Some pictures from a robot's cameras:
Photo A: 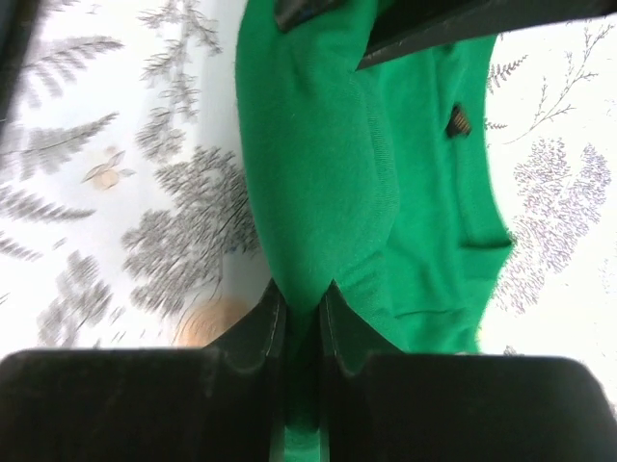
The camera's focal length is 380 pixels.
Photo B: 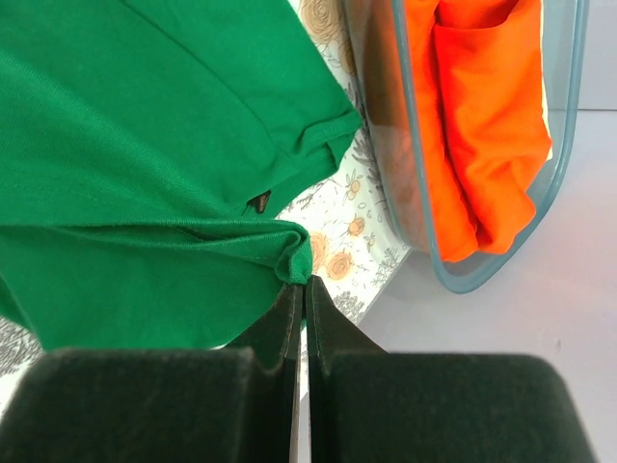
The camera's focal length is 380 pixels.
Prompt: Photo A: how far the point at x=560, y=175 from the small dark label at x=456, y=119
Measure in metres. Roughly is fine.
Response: 0.10 metres.

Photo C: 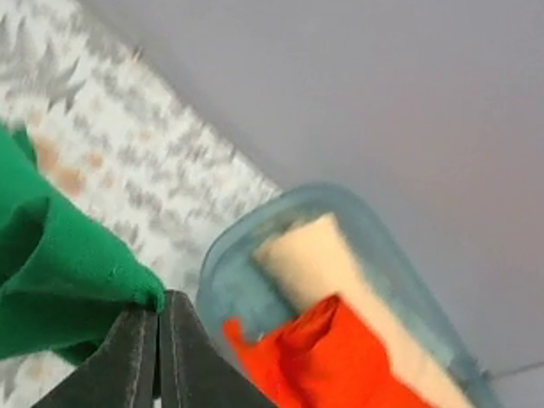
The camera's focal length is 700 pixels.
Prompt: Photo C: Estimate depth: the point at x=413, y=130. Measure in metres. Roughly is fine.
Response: 0.71 metres.

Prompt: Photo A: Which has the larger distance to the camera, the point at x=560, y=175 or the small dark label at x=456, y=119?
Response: The point at x=560, y=175.

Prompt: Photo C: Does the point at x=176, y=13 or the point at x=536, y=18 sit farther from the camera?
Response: The point at x=176, y=13.

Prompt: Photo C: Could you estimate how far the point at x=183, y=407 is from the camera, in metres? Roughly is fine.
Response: 0.08 metres.

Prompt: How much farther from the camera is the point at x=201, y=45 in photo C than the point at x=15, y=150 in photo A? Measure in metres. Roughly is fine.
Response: 0.61 metres.

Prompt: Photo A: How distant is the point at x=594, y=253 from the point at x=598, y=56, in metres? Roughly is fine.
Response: 0.13 metres.

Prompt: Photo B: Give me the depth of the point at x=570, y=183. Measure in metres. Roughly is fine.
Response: 0.42 metres.

